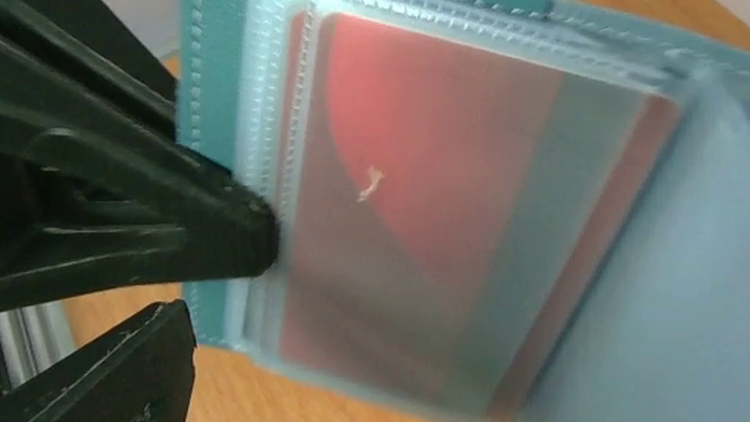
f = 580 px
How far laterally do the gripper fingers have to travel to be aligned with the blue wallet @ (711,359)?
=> Right by 0.037 m
